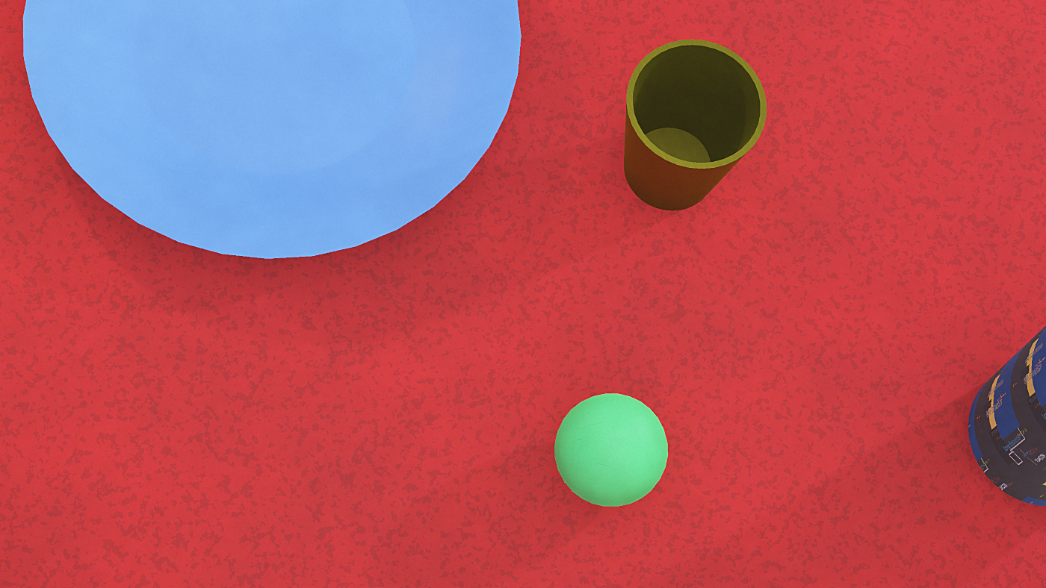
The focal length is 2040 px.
The cup near (689,121) sits 1031 millimeters from the camera.
The spot at pixel (104,142) is at a depth of 994 millimeters.
The ball near (610,450) appears at a camera distance of 929 millimeters.
From where the picture was taken, the spot at pixel (313,127) is about 1020 millimeters away.
The z-distance from the camera to the spot at pixel (437,148) is 1011 millimeters.
